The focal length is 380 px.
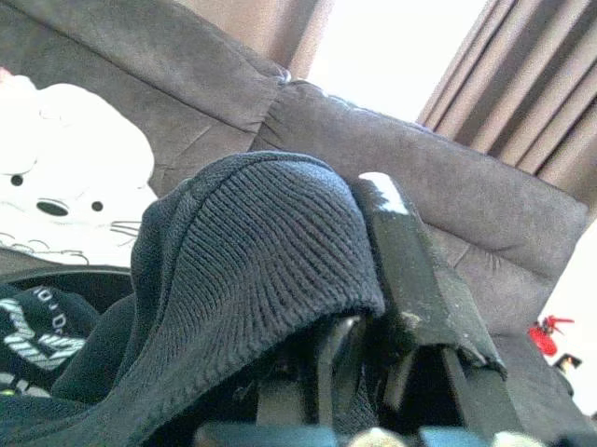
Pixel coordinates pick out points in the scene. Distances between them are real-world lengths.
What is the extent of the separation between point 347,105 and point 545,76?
0.550 meters

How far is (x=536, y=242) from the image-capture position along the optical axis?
0.911 meters

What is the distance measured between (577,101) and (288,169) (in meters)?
1.222

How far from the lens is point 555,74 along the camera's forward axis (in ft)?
3.295

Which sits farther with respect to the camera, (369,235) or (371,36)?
(371,36)

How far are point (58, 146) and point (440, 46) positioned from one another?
95.8 cm

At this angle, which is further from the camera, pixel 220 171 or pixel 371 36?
pixel 371 36

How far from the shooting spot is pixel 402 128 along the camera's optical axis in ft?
3.053

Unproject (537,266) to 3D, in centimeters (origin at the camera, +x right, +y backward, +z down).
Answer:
(58.2, -92.2, 12.1)

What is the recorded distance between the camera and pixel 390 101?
1109 millimetres

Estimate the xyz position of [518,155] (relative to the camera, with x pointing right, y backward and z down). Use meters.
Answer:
(0.625, -1.080, -0.178)

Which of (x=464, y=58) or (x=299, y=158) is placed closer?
(x=299, y=158)

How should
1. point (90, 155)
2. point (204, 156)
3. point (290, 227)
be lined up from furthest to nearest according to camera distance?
point (204, 156) > point (90, 155) > point (290, 227)

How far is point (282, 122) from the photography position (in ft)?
3.029

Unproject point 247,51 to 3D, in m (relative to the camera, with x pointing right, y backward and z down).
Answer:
(-0.128, -0.935, -0.410)

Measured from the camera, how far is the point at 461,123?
107.3cm

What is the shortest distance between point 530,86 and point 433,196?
43.1cm

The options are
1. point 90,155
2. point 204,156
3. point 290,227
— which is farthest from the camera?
point 204,156

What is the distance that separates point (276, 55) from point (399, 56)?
347 mm

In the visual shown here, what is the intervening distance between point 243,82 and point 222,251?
902 millimetres

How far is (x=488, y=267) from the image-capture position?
91.5 cm

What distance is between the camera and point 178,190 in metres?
0.089

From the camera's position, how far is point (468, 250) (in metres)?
0.922
